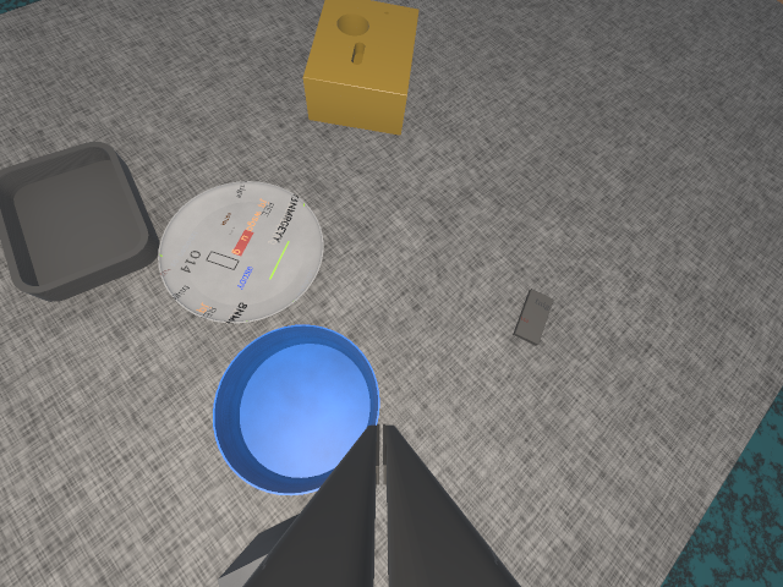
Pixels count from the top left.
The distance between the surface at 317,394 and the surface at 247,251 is 18.3 cm.
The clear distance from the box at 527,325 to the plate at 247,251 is 23.3 cm.
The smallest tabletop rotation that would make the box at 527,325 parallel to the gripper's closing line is 64°.
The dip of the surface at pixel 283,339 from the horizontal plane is 85°.
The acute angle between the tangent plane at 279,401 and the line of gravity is 90°.
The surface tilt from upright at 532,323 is 90°.
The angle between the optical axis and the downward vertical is 21°.
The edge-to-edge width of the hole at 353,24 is 4.3 cm.
